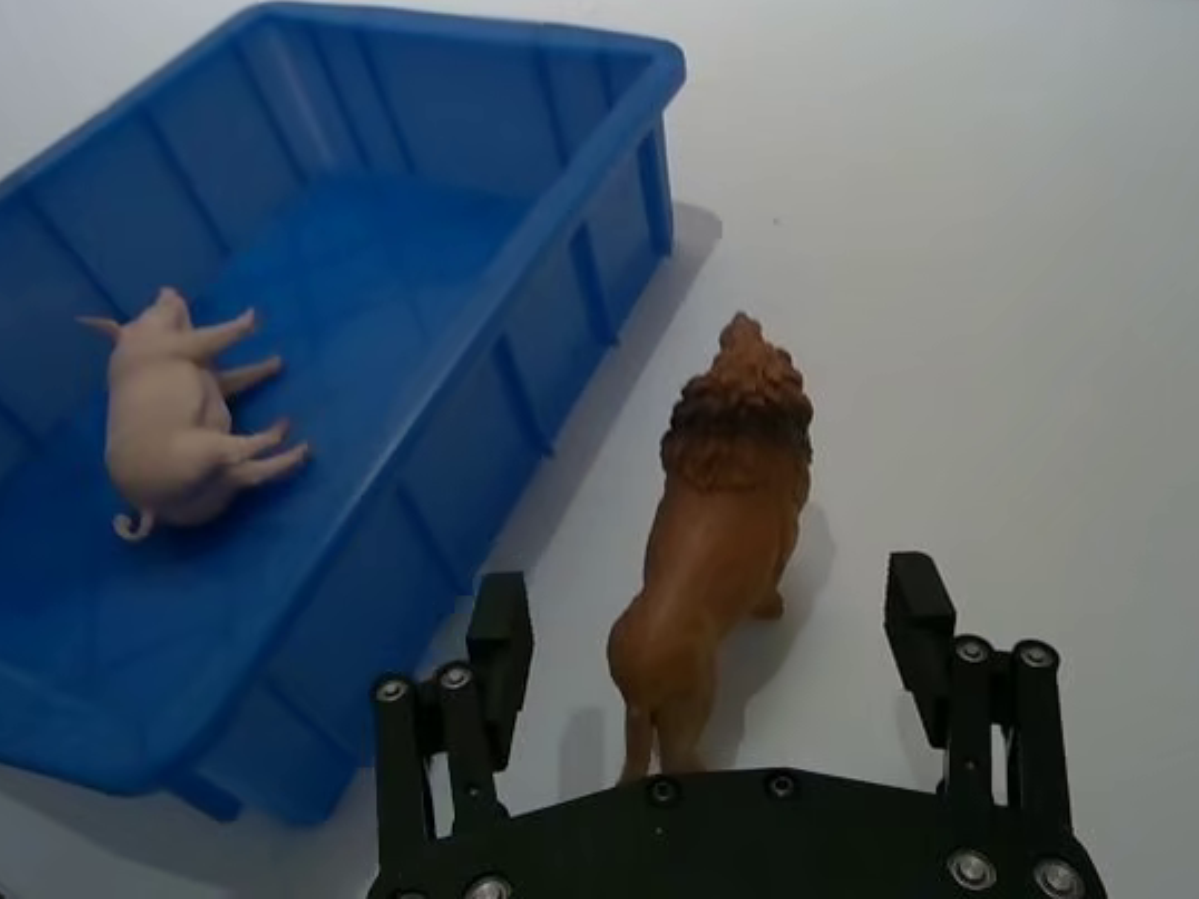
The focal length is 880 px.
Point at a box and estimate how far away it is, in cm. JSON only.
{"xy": [473, 32], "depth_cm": 29.9}
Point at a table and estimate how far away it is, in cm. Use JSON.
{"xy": [1044, 230], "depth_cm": 31.3}
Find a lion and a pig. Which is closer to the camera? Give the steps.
Lion: at (718, 543), depth: about 18.2 cm
Pig: at (172, 420), depth: about 24.2 cm
Depths: 18.2 < 24.2
Answer: lion
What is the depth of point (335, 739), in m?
0.191
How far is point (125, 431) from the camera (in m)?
0.241
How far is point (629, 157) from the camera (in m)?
0.253
